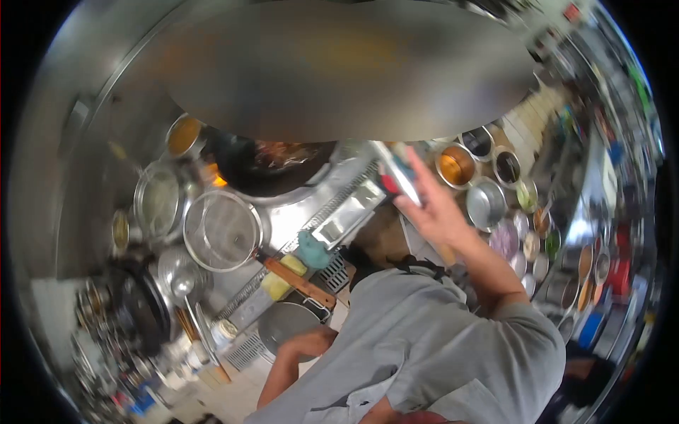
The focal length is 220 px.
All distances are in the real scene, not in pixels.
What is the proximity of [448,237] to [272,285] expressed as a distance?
55.3 centimetres

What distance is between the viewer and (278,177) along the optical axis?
22.75 inches

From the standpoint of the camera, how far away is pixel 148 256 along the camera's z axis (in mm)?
717

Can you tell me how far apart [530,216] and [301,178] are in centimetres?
87.2

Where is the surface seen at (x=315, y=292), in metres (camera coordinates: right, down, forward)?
(-0.069, 0.234, 0.599)

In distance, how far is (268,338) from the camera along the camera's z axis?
85.3cm

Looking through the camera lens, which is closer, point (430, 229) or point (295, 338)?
point (430, 229)

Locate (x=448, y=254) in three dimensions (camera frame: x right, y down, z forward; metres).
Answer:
(0.200, 0.078, 0.358)

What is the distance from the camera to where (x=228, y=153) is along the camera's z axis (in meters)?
0.65

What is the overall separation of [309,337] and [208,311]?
61.7 cm

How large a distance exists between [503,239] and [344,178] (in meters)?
0.66

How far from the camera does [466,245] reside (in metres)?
0.31

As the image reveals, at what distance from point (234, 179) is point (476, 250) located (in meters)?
0.70

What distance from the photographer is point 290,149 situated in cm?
70.2

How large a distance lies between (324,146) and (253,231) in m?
0.36

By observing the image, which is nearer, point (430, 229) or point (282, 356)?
point (430, 229)

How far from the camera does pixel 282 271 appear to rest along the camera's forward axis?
2.081ft

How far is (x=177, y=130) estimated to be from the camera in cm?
67.3

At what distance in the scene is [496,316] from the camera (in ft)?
0.89

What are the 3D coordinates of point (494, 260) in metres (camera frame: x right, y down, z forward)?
(0.274, 0.085, 0.305)
